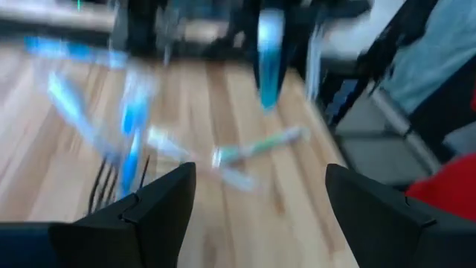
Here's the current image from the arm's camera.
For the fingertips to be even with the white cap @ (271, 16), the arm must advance 164 millimeters.
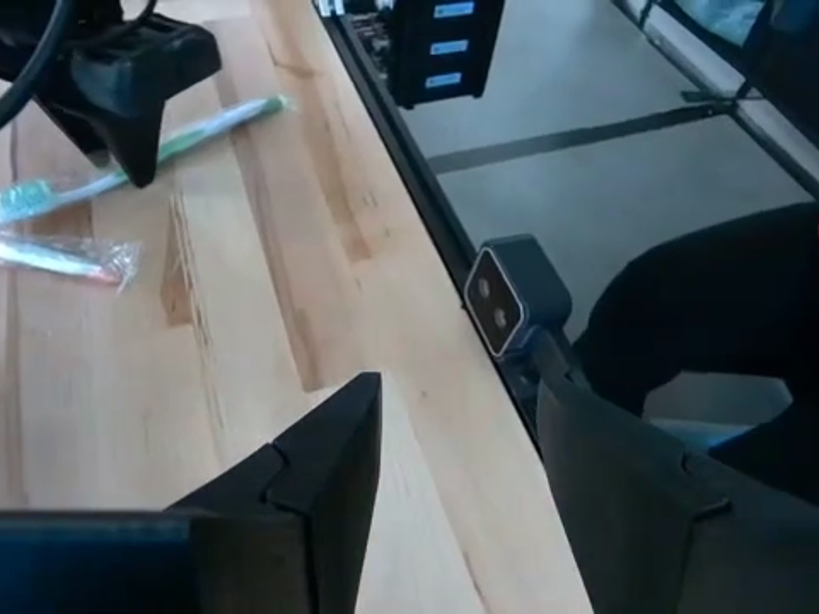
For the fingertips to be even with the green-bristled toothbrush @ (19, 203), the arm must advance 204 millimeters.
